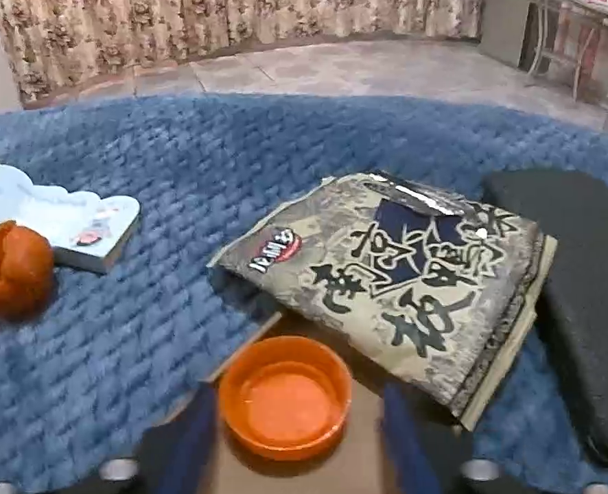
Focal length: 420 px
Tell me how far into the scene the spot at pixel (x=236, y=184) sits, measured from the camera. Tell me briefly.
It's 22.2 centimetres away.
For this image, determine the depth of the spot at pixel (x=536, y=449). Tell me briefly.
Around 11.3 centimetres.
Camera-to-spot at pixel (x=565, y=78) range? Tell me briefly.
About 196.7 centimetres.
